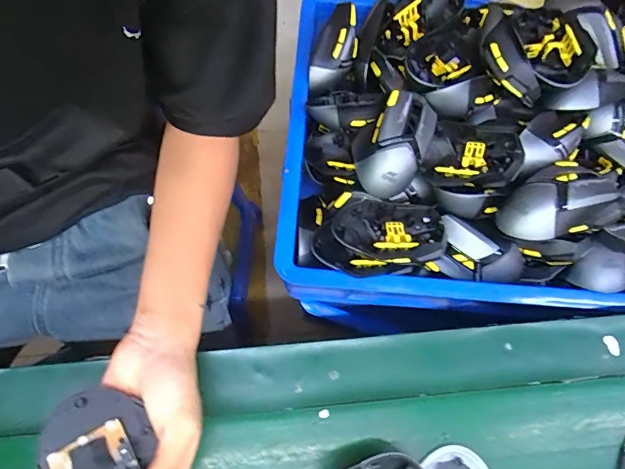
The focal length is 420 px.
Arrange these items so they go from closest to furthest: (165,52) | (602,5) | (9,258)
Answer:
(165,52), (9,258), (602,5)

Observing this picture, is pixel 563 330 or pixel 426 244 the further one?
pixel 426 244

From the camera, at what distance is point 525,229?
0.413 meters

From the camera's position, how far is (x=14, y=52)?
317 millimetres

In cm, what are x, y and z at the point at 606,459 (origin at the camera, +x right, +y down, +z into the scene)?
(23.9, 18.3, 33.9)

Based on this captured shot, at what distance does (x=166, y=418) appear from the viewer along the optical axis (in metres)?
0.274

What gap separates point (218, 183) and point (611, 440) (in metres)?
0.399

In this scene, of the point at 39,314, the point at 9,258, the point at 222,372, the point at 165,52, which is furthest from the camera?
the point at 39,314

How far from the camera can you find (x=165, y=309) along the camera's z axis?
1.070 feet

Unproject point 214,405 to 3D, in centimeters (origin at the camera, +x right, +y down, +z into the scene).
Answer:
(-7.9, 13.7, 33.6)

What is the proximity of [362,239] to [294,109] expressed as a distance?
18.0 cm

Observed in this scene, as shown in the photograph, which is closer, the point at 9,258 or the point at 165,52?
the point at 165,52

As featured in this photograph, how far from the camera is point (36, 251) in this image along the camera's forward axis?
393 millimetres

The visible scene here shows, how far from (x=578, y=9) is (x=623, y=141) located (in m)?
0.165

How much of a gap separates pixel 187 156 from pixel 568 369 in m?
0.389

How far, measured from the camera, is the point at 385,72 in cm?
52.7

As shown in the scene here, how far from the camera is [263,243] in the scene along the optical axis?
3.734 ft

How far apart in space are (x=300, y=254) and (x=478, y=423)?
9.12 inches

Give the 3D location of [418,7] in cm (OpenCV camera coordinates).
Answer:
(13.5, -28.9, 53.2)

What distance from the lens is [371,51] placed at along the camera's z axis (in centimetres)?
52.3

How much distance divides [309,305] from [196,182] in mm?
254

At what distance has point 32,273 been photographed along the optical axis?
1.266ft

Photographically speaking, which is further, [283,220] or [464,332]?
[283,220]
